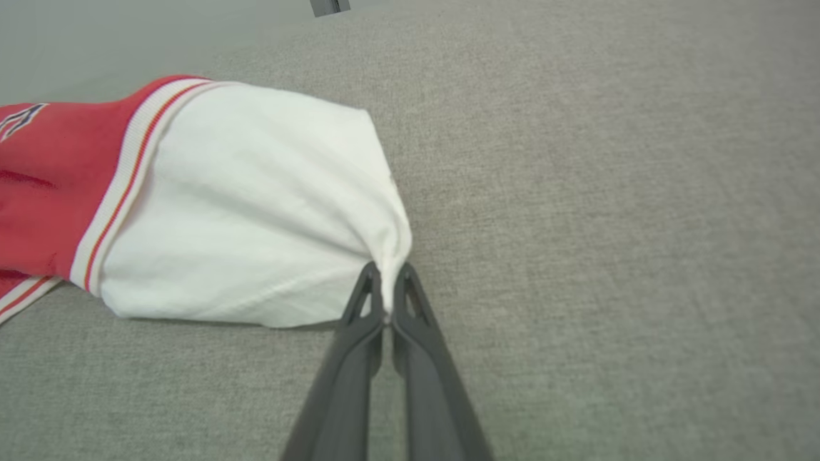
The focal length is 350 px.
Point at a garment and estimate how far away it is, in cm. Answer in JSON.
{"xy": [163, 195], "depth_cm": 13.2}
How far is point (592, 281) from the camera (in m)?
0.113
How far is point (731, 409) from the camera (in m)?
0.086
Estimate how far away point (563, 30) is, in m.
0.209
